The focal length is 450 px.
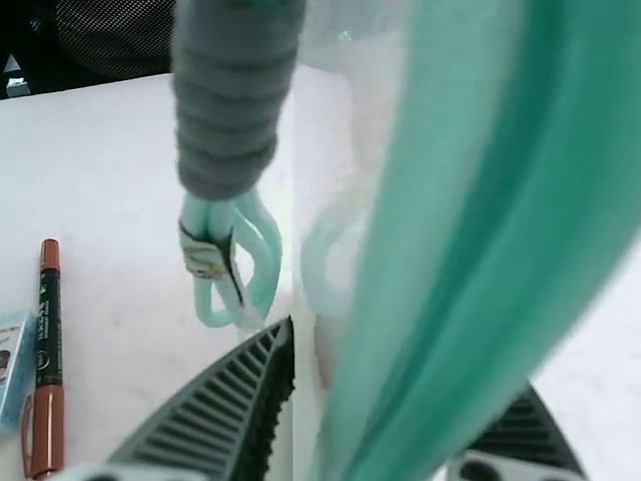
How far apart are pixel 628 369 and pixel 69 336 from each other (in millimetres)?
291

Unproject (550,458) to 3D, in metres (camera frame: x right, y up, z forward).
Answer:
(0.039, -0.037, 0.077)

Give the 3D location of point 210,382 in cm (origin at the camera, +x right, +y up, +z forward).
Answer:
(-2.4, -3.0, 9.7)

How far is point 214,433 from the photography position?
0.084 metres

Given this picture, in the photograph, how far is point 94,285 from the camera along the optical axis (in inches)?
10.43

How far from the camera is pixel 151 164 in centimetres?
34.0

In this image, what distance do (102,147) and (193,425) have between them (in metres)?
0.324

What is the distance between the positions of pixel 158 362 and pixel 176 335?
0.017 metres

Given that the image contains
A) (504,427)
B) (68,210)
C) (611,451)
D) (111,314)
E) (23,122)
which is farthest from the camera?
(23,122)

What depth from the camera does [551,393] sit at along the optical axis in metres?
0.221

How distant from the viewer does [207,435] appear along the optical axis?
0.083 meters

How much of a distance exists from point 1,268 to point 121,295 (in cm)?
8.2

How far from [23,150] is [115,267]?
6.17 inches

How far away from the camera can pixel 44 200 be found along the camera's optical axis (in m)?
0.313

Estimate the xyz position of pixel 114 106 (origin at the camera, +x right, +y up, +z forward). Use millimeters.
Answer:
(-178, 117, 392)

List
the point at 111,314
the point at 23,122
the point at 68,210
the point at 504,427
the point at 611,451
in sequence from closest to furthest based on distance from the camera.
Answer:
the point at 504,427
the point at 611,451
the point at 111,314
the point at 68,210
the point at 23,122

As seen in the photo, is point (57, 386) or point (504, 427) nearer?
point (504, 427)

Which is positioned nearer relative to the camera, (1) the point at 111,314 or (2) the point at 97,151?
(1) the point at 111,314

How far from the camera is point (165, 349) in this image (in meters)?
0.237

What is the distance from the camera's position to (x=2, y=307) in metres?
0.255

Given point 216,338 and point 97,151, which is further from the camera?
point 97,151

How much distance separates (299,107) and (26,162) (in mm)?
214

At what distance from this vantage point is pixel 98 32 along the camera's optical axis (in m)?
0.581
